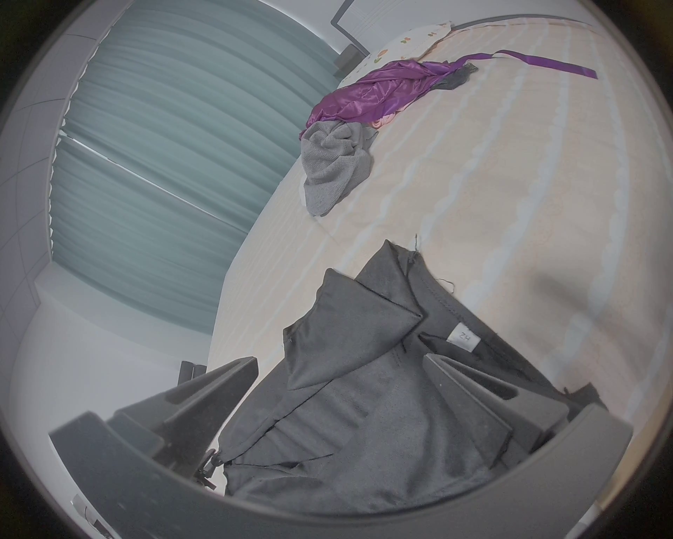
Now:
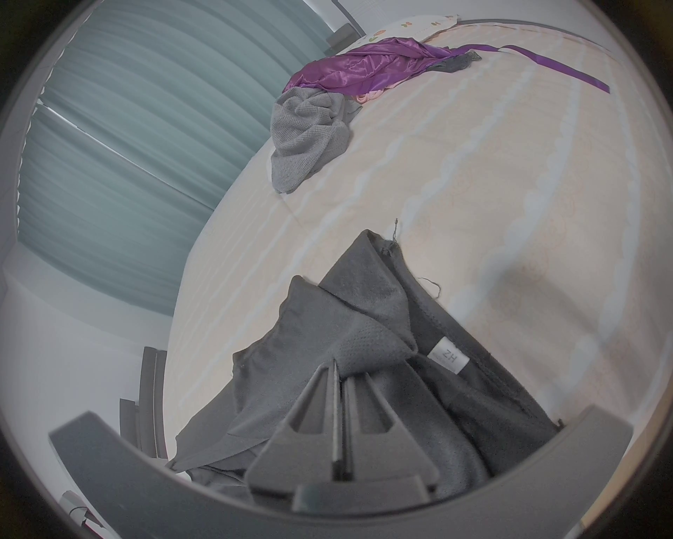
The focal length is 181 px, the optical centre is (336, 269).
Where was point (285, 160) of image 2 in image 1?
[317, 188]
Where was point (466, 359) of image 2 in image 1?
[478, 339]
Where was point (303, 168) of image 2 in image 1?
[333, 194]
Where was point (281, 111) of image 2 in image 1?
[309, 145]
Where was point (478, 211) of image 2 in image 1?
[481, 220]
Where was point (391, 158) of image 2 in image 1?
[408, 181]
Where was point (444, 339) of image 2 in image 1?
[459, 324]
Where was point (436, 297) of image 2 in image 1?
[452, 292]
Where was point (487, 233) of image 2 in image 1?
[488, 238]
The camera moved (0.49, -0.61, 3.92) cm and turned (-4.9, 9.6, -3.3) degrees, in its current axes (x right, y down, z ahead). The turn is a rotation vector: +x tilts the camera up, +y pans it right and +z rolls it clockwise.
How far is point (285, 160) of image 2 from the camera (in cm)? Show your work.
In image 1: (317, 188)
Lens distortion: too large to triangulate
Depth ~ 26.9 cm
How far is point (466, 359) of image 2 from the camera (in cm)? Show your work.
In image 1: (478, 339)
Lens distortion: too large to triangulate
Depth ~ 8.1 cm
